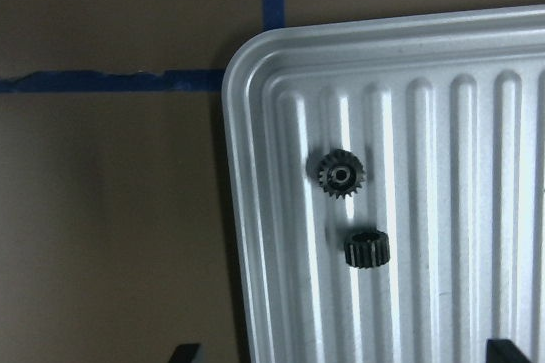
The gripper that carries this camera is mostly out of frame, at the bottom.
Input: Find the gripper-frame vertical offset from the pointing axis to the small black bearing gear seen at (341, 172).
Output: 5.7 centimeters up.
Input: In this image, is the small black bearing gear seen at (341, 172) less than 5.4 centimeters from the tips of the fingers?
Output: No.
